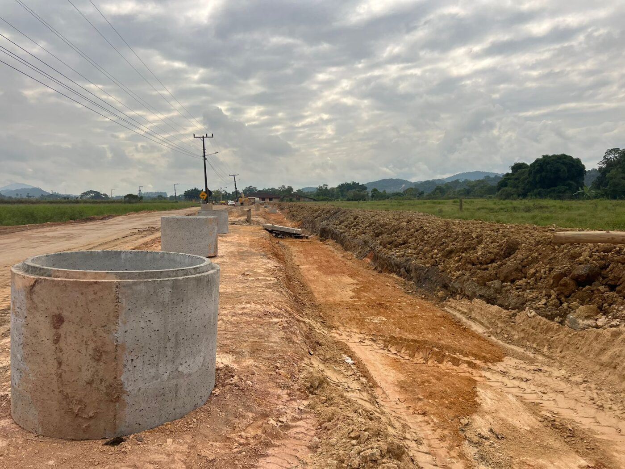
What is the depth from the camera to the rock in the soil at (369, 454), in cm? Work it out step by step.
Edges: (359, 457), (380, 453)
Real span parallel to the image plane ≈ 17.3 cm
Span in the image = √((380 − 359)² + (457 − 453)²) = 21 px
Focal length ≈ 400 px
Distance from the camera = focal length × real span ÷ span in the image = 400 × 17.3 ÷ 21 = 329.5 cm
